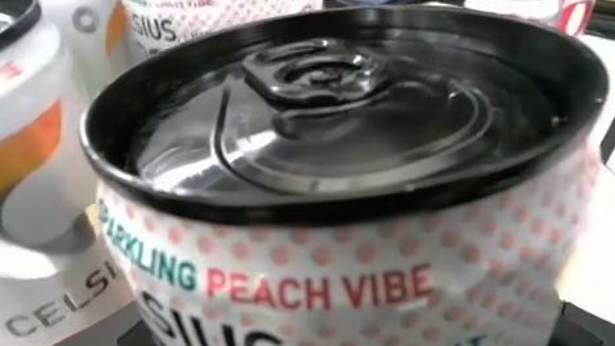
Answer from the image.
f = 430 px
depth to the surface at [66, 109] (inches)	3.2
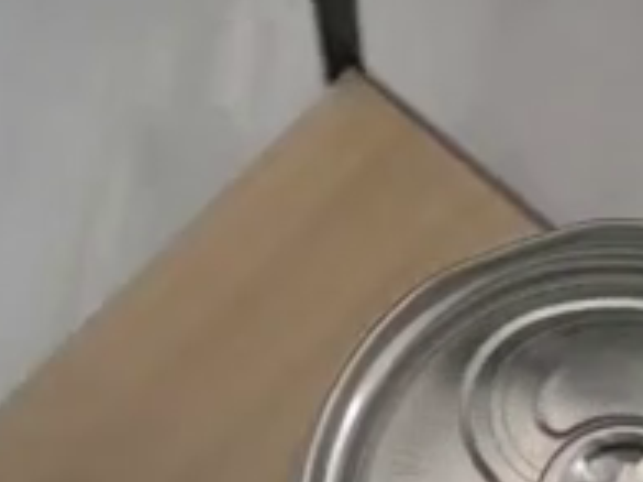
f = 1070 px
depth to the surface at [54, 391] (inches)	8.5
